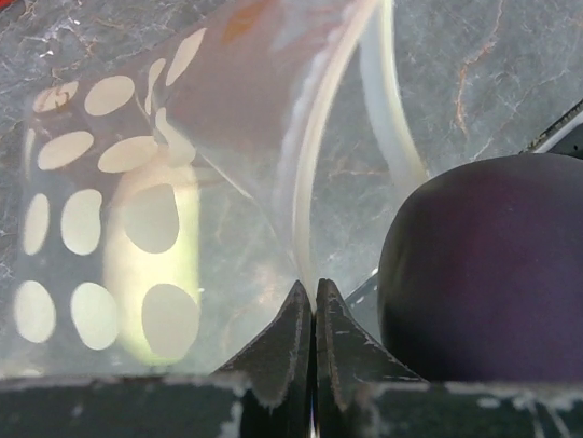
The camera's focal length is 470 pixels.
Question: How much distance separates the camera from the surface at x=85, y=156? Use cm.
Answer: 34.1 centimetres

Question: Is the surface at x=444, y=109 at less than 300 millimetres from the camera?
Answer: nope

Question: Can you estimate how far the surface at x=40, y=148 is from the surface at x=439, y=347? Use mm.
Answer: 325 millimetres

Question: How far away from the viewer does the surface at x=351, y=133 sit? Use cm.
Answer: 43.2 centimetres

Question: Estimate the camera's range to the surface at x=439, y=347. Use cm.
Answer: 10.7 centimetres

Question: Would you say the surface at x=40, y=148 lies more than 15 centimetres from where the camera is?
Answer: yep

